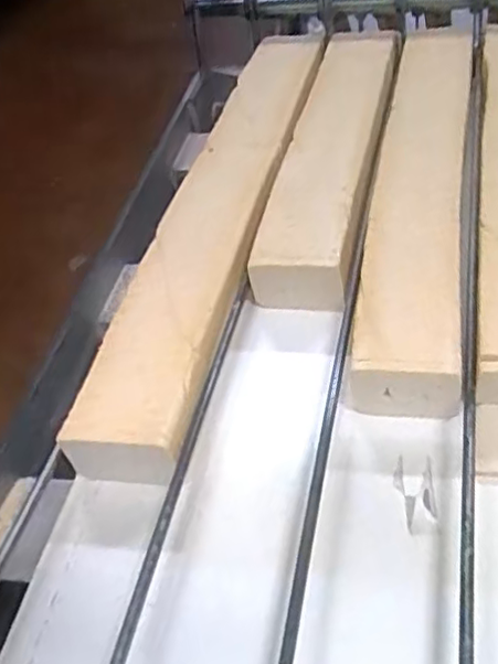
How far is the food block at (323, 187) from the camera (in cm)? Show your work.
Opposite edges: (350, 34), (291, 309)
True size ≈ 27.1 cm
Size in pixels = sqrt((350 - 291)^2 + (309 - 34)^2) = 281 px
Focal length ≈ 690 px
Distance from the camera = focal length * true size / size in pixels = 690 * 27.1 / 281 = 66.5 cm
